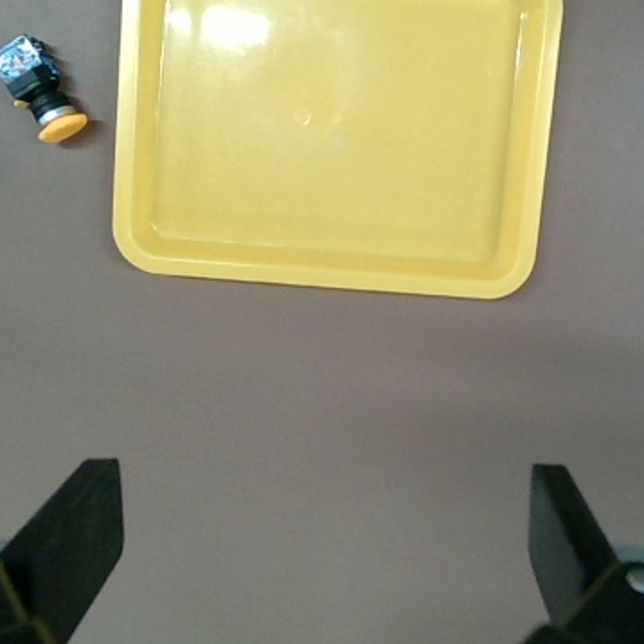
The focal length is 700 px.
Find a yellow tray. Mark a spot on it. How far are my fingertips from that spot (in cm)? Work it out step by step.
Where the fingertips would meet: at (332, 479), depth ≈ 16.4 cm
Yellow tray: at (337, 132), depth ≈ 56.2 cm
Forward = object depth - fingertip depth = 56.2 - 16.4 = 39.8 cm
Right of the fingertips ≈ -2.3 cm
Down from the fingertips ≈ -13.5 cm
Distance = sqrt(forward^2 + right^2 + down^2) = sqrt(39.8^2 + (-2.3)^2 + (-13.5)^2) = 42.1 cm
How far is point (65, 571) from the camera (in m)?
0.122
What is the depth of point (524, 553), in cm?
60.9
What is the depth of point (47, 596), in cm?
11.6
